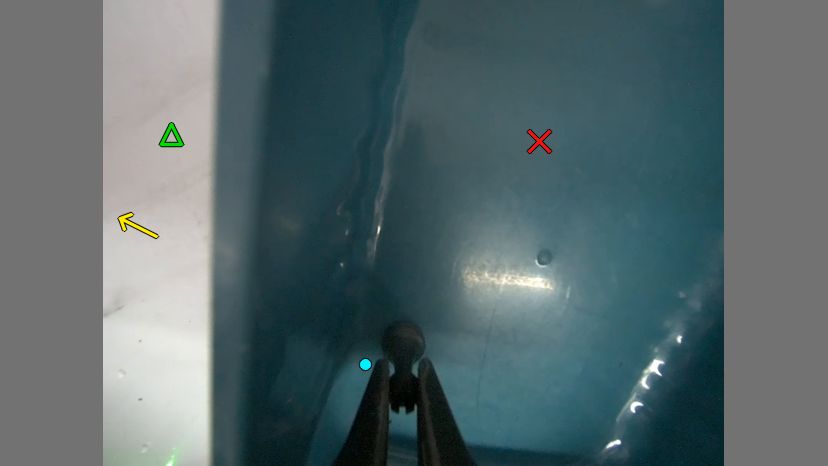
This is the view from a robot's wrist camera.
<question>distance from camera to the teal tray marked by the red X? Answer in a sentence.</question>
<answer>The camera depth at the teal tray marked by the red X is 91 mm.</answer>
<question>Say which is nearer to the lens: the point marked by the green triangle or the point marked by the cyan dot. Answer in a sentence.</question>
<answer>In the depth comparison of the point marked by the green triangle and the point marked by the cyan dot, the closer one is the point marked by the green triangle.</answer>
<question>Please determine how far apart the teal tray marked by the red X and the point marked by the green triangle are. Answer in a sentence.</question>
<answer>The estimated distance from the point marked by the green triangle to the teal tray marked by the red X is 127 mm.</answer>
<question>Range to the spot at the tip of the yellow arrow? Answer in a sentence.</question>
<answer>The depth of the spot at the tip of the yellow arrow is 94 mm.</answer>
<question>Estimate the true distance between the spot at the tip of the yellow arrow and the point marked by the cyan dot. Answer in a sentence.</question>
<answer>Measured point to point, the spot at the tip of the yellow arrow and the point marked by the cyan dot are 108 mm apart.</answer>
